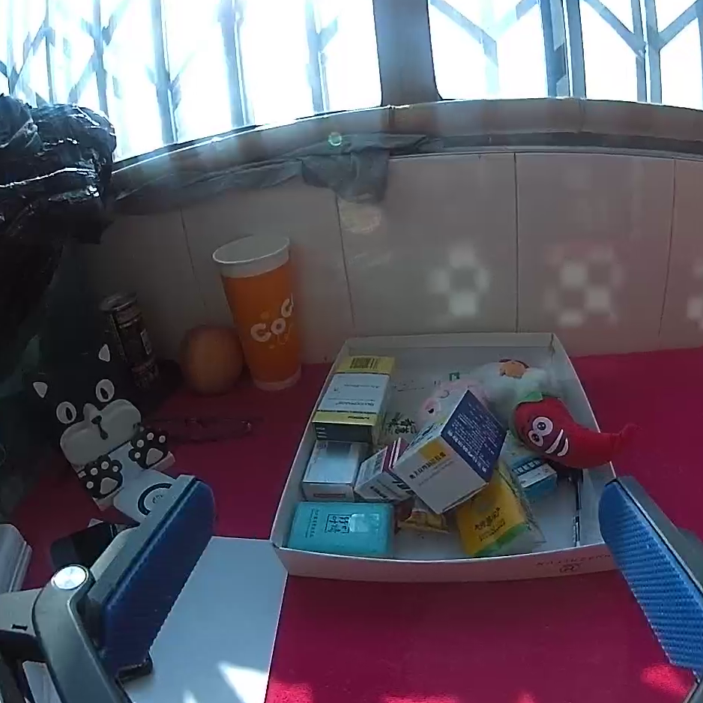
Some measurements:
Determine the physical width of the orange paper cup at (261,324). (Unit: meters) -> Roughly 0.072 m
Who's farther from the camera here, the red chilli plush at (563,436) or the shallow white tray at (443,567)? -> The red chilli plush
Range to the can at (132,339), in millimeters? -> Roughly 490 mm
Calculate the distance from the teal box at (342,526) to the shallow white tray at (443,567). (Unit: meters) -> Roughly 0.082 m
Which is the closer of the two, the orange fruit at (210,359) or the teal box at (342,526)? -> The teal box
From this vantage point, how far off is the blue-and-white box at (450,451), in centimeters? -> Roughly 30.6 cm
